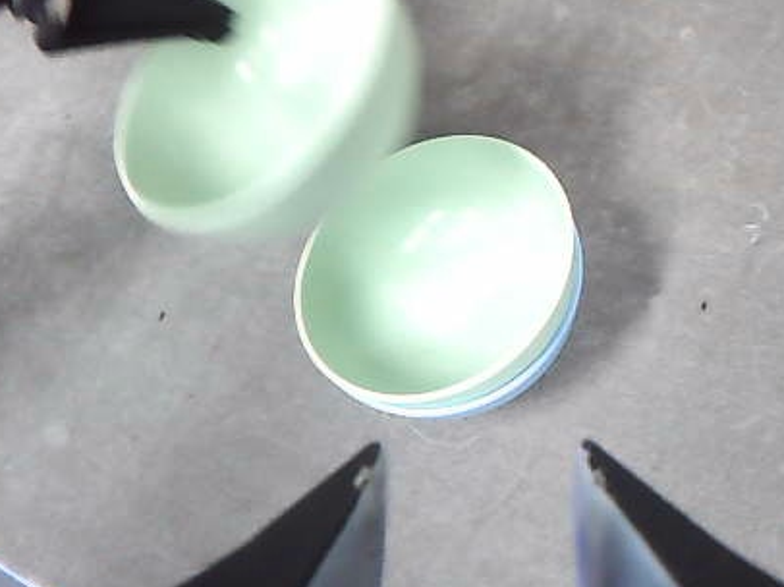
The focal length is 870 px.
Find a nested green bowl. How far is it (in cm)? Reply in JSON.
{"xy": [431, 271], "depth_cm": 43.4}
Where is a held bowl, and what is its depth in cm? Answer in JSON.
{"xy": [265, 76], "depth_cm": 46.7}
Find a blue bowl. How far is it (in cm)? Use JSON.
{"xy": [555, 346], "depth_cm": 38.0}
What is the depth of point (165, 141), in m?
0.43
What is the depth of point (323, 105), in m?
0.48
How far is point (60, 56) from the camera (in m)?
0.61
